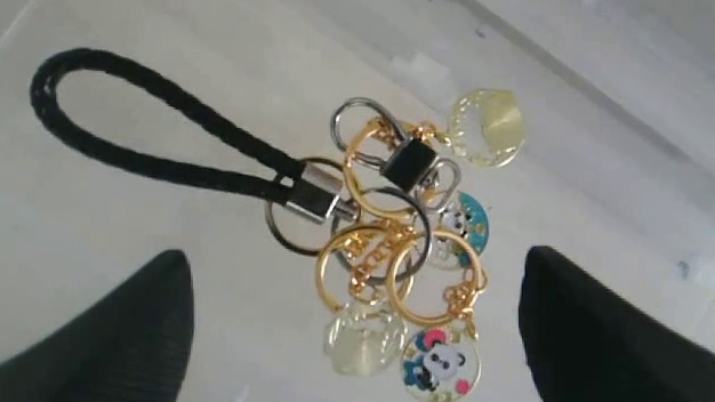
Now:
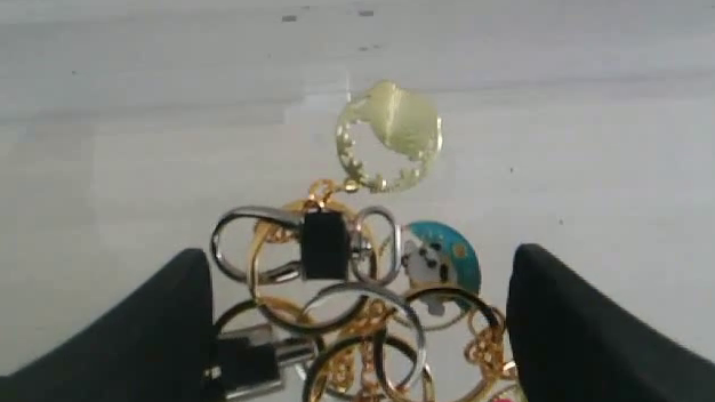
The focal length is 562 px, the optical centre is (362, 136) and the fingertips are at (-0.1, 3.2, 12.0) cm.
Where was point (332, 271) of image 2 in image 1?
[403, 182]
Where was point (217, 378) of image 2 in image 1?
[287, 187]
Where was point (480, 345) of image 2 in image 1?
[457, 292]
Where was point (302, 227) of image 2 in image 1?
[406, 143]
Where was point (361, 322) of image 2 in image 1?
[395, 224]
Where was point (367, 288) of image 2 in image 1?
[416, 206]
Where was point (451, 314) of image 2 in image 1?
[450, 263]
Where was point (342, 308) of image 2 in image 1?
[389, 207]
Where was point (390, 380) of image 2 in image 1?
[394, 268]
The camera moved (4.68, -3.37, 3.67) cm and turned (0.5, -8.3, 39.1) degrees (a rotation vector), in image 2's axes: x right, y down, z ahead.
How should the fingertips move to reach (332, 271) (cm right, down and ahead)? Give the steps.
Same point in image 1: (403, 182)
Lens distortion: small
Without the rotation = (403, 182) rotated by (-0.5, 8.3, -39.1) degrees = (502, 123)
Parallax in x = 502 − 332 = 170 px
Pixels from centre = 502 − 362 = 140 px
Depth = (focal length × move right − pixels from centre × move ahead) ÷ parallax = (562 × 4.68 − 140 × 3.67) ÷ 170 = (2630.16 − 513.8) ÷ 170 = 2116.36 ÷ 170 = 12.4 cm
Right of the camera = (x − centre x) × depth ÷ focal length = (332 − 362) × 12.4 ÷ 562 = -0.7 cm
Down from the camera = (y − centre y) × depth ÷ focal length = (271 − 136) × 12.4 ÷ 562 = 3.0 cm
From the fingertips = (right, down, depth) − fingertips = (-0.7, 3.0, 12.4) − (-0.1, 3.2, 12.0) = (-0.6, -0.2, 0.4) cm
Between the fingers? maybe
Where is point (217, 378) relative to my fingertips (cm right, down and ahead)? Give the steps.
Same point in image 1: (287, 187)
Lens distortion: small
Without the rotation = (287, 187) rotated by (-0.5, 8.3, -39.1) degrees = (413, 200)
Parallax in x = 413 − 217 = 196 px
Pixels from centre = 413 − 362 = 51 px
Depth = (focal length × move right − pixels from centre × move ahead) ÷ parallax = (562 × 4.68 − 51 × 3.67) ÷ 196 = (2630.16 − 187.17) ÷ 196 = 2442.99 ÷ 196 = 12.5 cm
Right of the camera = (x − centre x) × depth ÷ focal length = (217 − 362) × 12.5 ÷ 562 = -3.2 cm
Down from the camera = (y − centre y) × depth ÷ focal length = (378 − 136) × 12.5 ÷ 562 = 5.4 cm
From the fingertips = (right, down, depth) − fingertips = (-3.2, 5.4, 12.5) − (-0.1, 3.2, 12.0) = (-3.1, 2.2, 0.5) cm
Between the fingers? no
